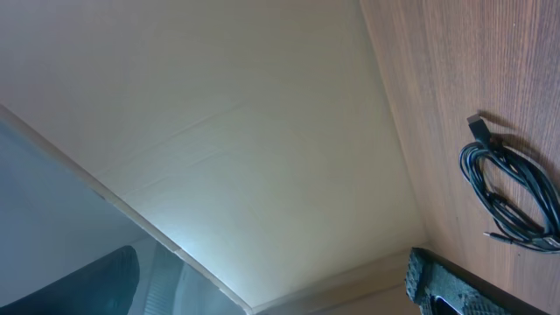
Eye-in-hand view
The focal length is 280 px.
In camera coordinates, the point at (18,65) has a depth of 541 millimeters.
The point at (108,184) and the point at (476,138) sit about 790 millimeters from each other.
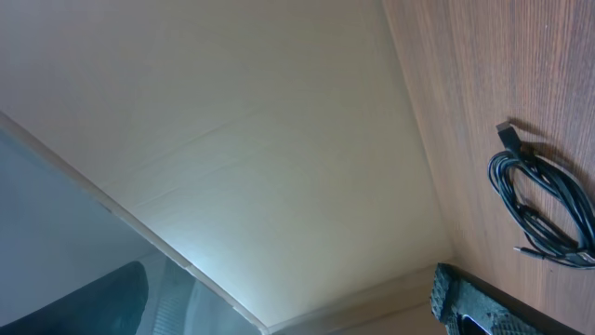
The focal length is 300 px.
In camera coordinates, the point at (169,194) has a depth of 746 millimeters.
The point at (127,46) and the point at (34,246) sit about 804 millimeters from each other.
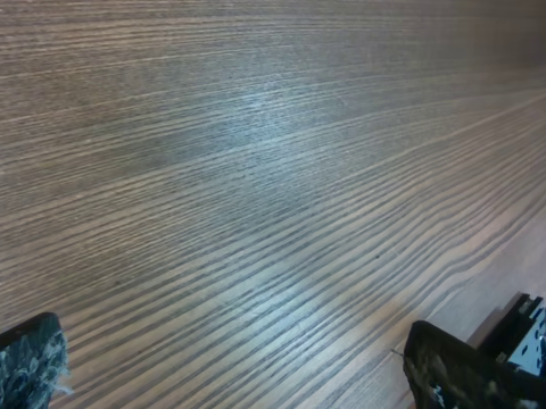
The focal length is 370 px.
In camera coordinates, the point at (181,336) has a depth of 175 millimeters.
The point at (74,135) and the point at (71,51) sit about 33 millimeters from each other.
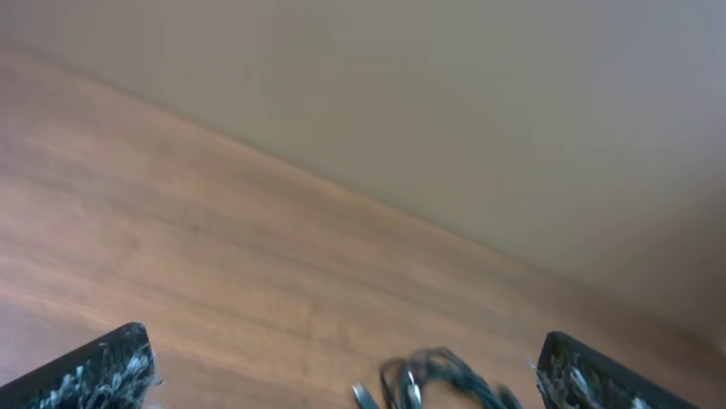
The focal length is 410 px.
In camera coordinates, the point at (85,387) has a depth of 71 millimeters.
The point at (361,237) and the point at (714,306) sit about 804 millimeters from each other.
